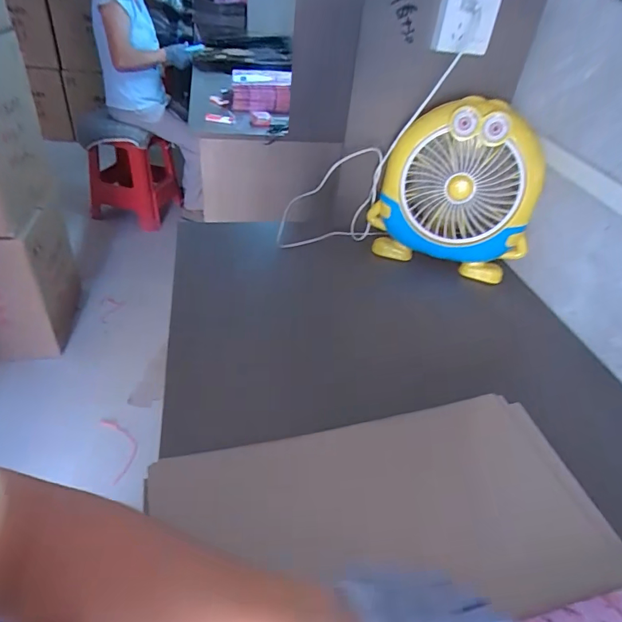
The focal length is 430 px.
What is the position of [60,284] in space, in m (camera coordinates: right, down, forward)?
(-0.896, -0.093, 1.545)

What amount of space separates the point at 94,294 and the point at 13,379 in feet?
1.896

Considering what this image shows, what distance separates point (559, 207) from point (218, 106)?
1.299 m

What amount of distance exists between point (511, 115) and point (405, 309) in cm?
37.5

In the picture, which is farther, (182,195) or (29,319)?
(182,195)

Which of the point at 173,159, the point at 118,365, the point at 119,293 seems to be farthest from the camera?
the point at 173,159

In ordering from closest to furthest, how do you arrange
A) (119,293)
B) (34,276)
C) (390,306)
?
(390,306), (34,276), (119,293)

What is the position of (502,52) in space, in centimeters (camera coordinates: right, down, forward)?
(31.0, -41.9, 70.2)

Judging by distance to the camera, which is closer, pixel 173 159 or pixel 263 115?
pixel 263 115

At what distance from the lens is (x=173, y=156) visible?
2.157 metres

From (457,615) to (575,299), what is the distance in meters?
0.544

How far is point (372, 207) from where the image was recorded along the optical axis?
2.492ft

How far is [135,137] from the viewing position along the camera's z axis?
2.027 meters

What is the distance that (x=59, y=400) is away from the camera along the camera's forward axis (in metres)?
1.370

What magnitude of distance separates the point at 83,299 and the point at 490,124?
1702 millimetres

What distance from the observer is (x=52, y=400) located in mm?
1370

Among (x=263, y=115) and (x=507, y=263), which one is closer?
(x=507, y=263)

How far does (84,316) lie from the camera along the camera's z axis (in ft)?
5.563

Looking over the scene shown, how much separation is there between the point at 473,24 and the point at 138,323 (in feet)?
4.740

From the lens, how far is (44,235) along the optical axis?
1.416 m

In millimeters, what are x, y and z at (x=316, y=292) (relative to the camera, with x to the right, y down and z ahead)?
(11, -36, 842)

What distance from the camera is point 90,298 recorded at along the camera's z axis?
6.043 ft

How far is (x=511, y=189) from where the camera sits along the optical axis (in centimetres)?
67.2
